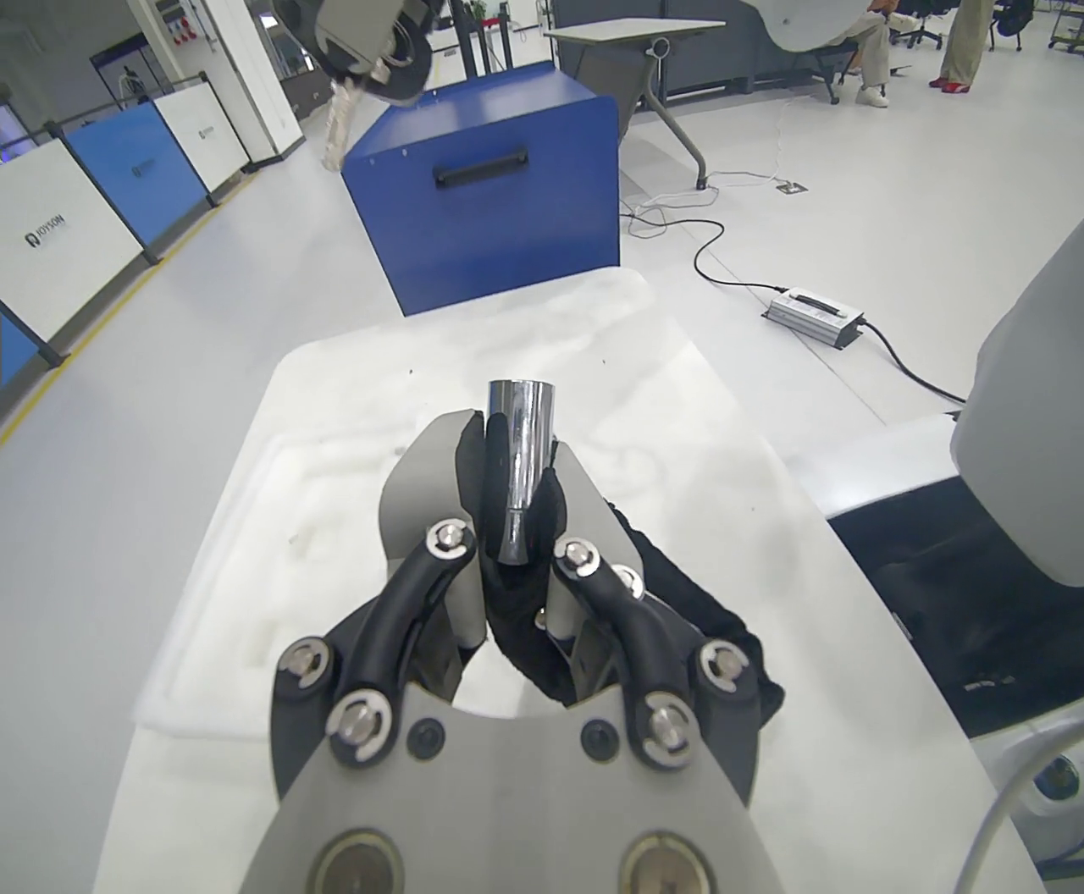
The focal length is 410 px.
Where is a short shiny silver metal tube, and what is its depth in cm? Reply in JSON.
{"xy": [525, 405], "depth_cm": 11.8}
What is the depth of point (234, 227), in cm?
346.3
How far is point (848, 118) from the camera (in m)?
2.586
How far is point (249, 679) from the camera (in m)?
0.298
